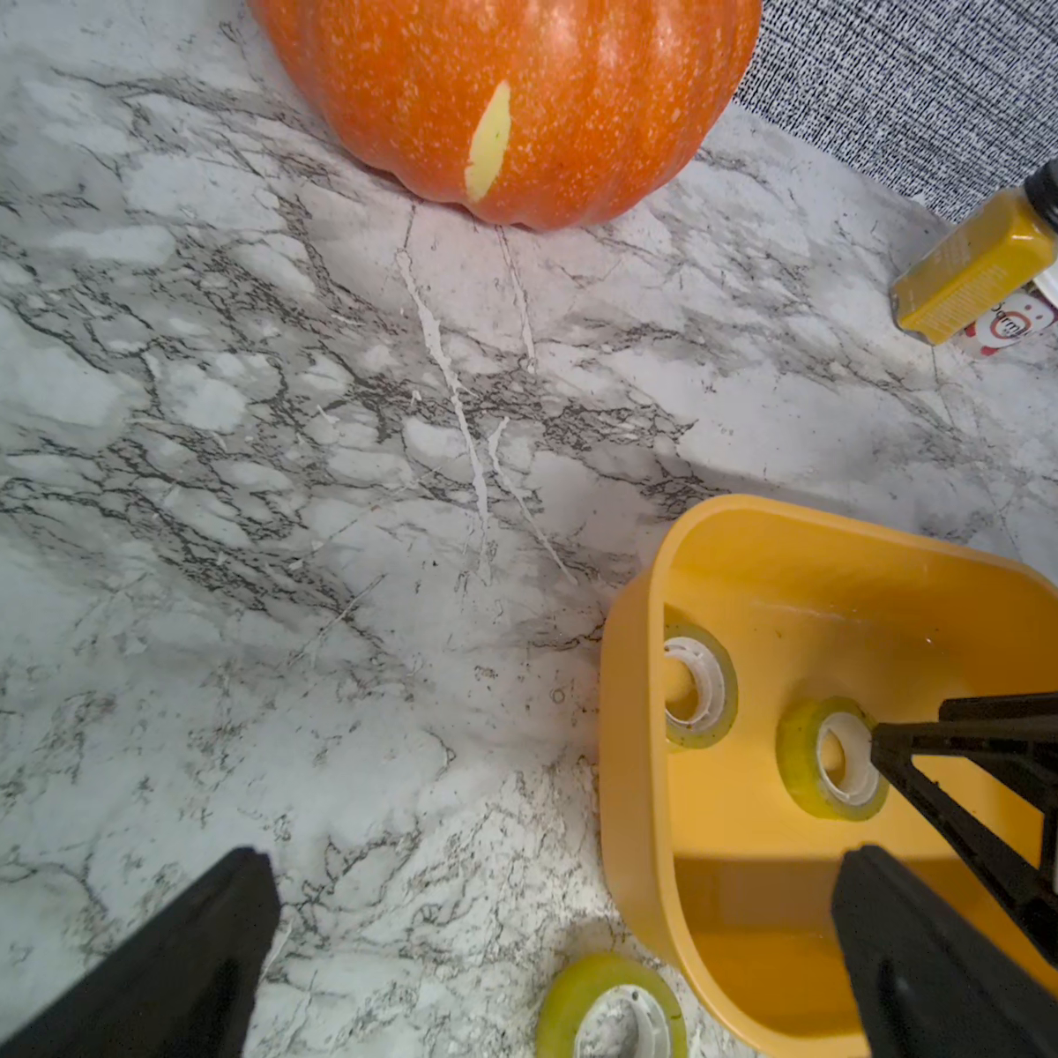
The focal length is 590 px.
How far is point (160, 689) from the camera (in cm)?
18.3
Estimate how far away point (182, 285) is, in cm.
22.7
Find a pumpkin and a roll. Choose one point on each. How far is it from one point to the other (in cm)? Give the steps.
Pumpkin: at (529, 112), depth: about 21.5 cm
Roll: at (606, 975), depth: about 19.2 cm
Offset in the image plane: about 27.9 cm
Depth offset = 21.5 - 19.2 = 2.3 cm
Straight-line distance = sqrt(offset in the image plane^2 + depth offset^2) = sqrt(27.9^2 + 2.3^2) = 28.0 cm
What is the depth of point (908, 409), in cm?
37.5
